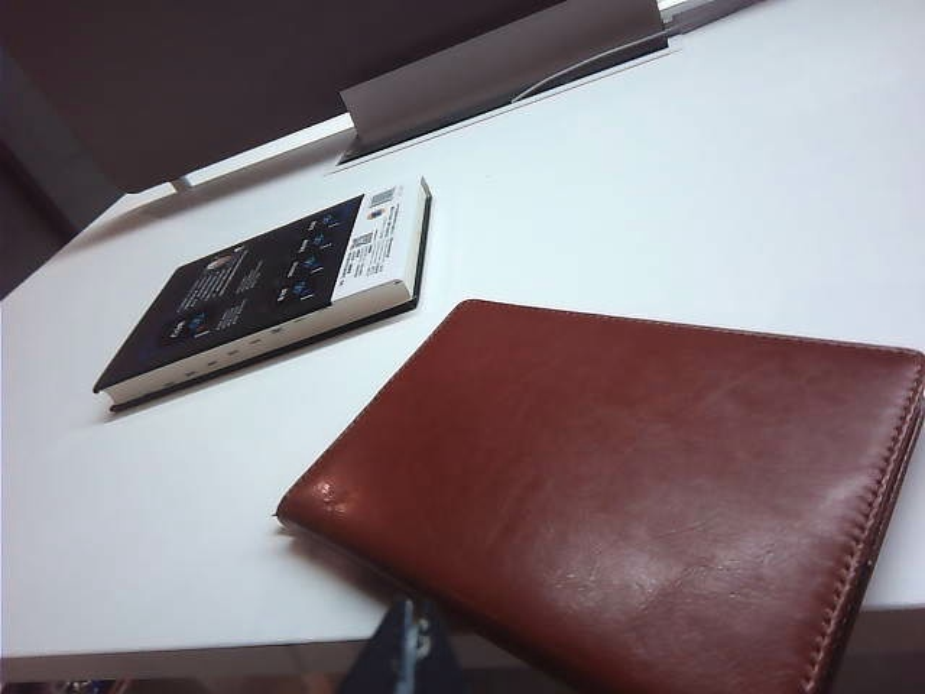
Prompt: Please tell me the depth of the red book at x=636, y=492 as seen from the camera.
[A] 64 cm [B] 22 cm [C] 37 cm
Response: B

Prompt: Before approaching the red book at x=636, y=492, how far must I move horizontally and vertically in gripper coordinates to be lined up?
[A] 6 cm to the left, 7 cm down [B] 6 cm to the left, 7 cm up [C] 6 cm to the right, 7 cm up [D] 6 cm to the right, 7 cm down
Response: D

